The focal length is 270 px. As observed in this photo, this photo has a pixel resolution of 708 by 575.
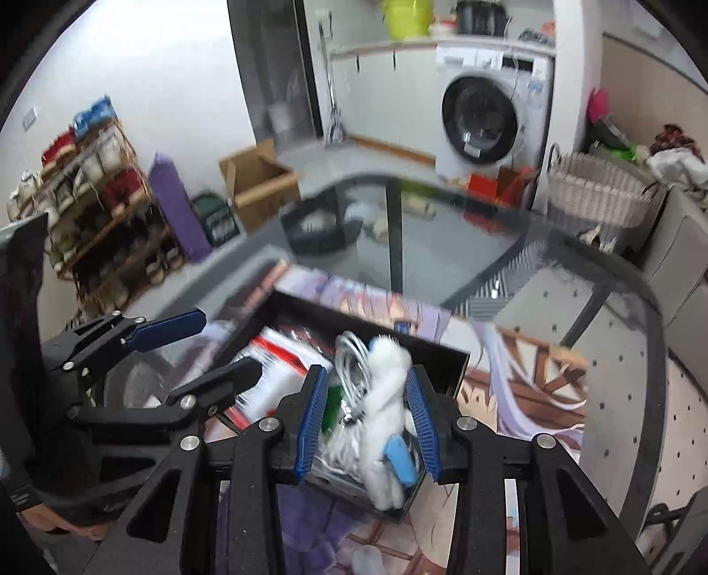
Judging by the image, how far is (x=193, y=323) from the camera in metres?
0.155

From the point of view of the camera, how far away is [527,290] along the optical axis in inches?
16.60

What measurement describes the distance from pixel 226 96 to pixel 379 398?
1560 millimetres

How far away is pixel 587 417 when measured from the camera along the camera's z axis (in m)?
0.181

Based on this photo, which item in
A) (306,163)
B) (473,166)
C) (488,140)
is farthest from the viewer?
(306,163)

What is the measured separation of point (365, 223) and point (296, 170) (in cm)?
152.8

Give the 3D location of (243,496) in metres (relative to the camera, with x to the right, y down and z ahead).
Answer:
(-0.030, 0.046, 0.048)

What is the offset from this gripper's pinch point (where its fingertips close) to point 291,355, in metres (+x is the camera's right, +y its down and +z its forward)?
(-0.053, -0.002, 0.051)

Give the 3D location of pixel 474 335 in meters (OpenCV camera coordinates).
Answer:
(0.109, 0.030, 0.261)

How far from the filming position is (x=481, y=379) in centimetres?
22.9

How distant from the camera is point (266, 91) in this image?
1.547 m

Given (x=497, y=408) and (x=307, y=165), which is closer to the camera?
(x=497, y=408)

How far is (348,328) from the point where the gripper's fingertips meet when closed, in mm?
81

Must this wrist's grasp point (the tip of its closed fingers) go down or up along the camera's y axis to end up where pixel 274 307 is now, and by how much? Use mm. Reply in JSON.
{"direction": "up", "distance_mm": 36}

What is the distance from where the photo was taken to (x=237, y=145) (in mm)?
1158

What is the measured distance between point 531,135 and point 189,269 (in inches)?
67.02

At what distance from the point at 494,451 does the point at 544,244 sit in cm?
46.1

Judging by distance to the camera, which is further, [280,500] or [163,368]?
[163,368]

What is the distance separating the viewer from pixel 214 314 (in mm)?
314

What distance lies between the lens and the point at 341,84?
1.639 meters

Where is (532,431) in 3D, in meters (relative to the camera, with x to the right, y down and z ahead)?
(0.146, 0.110, 0.188)

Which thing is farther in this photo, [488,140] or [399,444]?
[488,140]

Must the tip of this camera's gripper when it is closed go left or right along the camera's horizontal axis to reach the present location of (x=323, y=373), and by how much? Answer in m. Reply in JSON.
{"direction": "left", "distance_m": 0.020}

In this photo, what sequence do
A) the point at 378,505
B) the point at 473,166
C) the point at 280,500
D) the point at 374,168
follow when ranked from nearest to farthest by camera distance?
1. the point at 378,505
2. the point at 280,500
3. the point at 473,166
4. the point at 374,168

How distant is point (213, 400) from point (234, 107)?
1539 mm

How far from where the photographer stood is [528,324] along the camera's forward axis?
41.2cm

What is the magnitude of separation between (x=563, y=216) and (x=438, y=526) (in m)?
1.029
